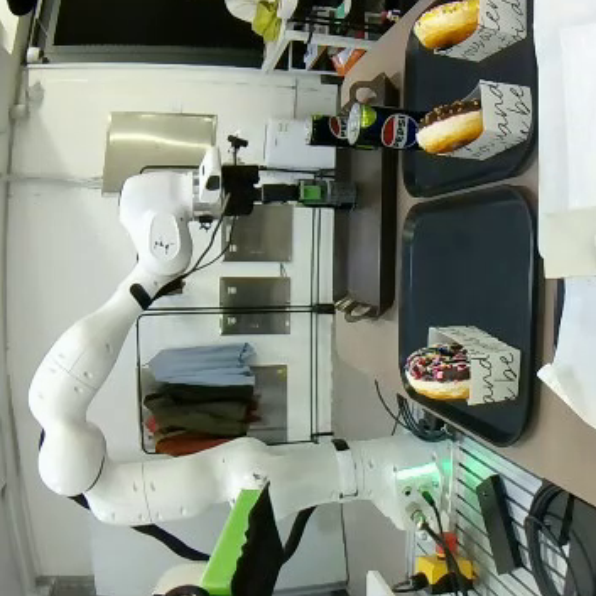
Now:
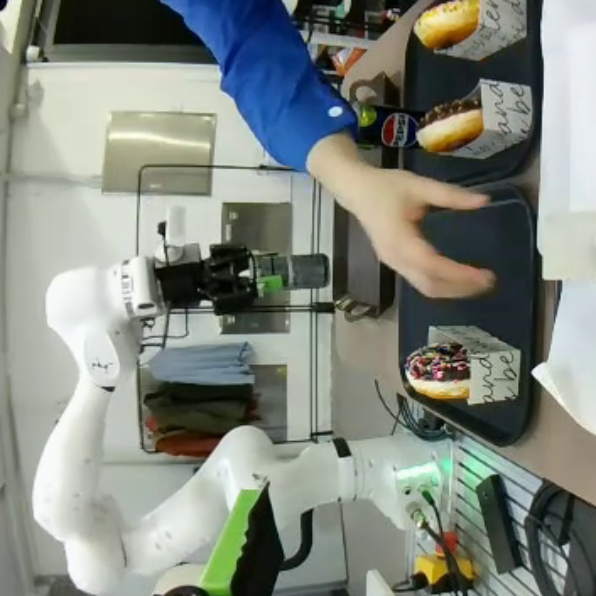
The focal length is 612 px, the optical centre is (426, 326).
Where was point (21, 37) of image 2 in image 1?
[21, 38]
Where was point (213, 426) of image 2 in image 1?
[214, 427]
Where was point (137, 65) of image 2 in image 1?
[138, 65]
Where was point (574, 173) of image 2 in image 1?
[574, 173]
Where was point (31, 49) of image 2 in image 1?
[31, 50]
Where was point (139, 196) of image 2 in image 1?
hidden
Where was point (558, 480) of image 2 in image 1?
[557, 480]
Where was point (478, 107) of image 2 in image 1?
[478, 108]
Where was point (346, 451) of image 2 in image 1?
[347, 452]
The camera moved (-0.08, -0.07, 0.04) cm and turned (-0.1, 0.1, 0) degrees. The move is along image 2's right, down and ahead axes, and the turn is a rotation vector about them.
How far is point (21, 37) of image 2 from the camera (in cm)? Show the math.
Match in image 1: (21, 38)
Lens distortion: too large to triangulate
Depth ≈ 324.4 cm
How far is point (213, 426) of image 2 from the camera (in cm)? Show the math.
Match in image 1: (214, 427)
Lens distortion: too large to triangulate
Depth ≈ 428.0 cm
